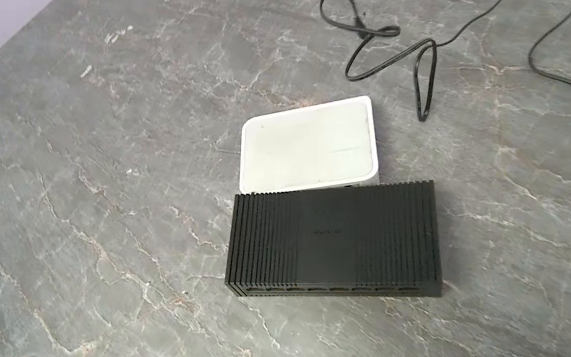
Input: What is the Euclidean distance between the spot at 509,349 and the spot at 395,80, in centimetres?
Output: 20.9
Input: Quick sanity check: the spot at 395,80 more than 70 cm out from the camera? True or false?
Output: false
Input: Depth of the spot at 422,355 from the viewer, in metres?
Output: 0.248
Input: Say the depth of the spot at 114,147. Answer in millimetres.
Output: 403
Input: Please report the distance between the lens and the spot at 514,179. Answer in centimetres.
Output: 28.7
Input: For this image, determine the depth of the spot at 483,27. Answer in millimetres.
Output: 356
